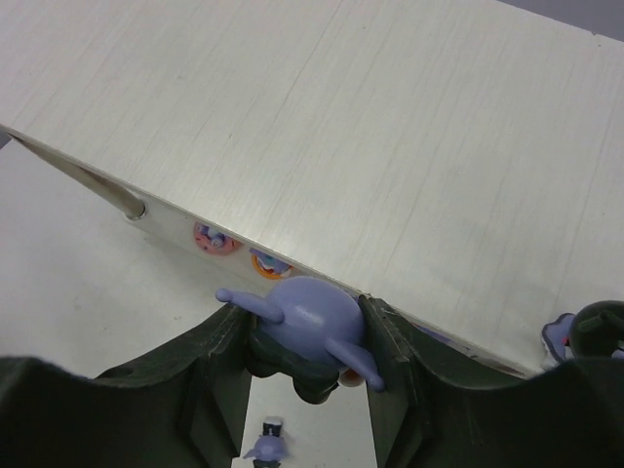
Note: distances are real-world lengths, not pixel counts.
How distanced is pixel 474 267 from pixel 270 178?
112 millimetres

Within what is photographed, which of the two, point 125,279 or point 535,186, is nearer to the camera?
point 535,186

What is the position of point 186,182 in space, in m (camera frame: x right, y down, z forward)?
(-0.065, -0.026, 0.203)

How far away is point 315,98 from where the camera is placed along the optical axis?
0.215 m

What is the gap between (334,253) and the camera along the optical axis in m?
0.191

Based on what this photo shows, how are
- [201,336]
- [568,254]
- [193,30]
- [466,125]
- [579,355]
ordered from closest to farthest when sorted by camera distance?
1. [201,336]
2. [579,355]
3. [568,254]
4. [466,125]
5. [193,30]

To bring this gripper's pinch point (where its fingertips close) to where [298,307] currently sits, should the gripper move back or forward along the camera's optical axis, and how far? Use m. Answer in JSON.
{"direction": "back", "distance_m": 0.030}

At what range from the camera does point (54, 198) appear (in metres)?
0.578

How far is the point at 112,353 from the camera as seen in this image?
515 millimetres

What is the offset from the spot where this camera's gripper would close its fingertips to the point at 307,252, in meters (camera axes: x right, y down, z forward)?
(0.002, -0.009, 0.042)

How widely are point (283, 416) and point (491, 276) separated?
39.1cm

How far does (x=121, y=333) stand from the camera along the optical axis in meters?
0.522

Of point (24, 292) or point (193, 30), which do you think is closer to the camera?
point (193, 30)

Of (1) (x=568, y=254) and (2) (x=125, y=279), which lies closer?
(1) (x=568, y=254)

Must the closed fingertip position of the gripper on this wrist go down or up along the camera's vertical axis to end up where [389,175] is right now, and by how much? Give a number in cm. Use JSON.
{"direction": "up", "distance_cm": 4.9}

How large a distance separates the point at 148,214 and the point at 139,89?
0.309 meters

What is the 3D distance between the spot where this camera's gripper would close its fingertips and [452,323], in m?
0.080

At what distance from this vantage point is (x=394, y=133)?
0.208 metres

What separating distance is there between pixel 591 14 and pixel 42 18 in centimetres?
47.2

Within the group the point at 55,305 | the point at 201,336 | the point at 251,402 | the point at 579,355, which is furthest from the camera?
the point at 55,305

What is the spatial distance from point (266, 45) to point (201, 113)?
0.058m

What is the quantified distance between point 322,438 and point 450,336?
37.1 centimetres

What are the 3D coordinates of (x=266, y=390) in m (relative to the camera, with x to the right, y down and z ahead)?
(-0.056, 0.205, 0.498)

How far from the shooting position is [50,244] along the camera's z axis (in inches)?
22.00

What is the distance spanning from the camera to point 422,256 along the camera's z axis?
18.9cm

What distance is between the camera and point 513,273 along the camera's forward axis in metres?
0.186

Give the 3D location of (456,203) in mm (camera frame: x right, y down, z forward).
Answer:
(75, -15, 196)
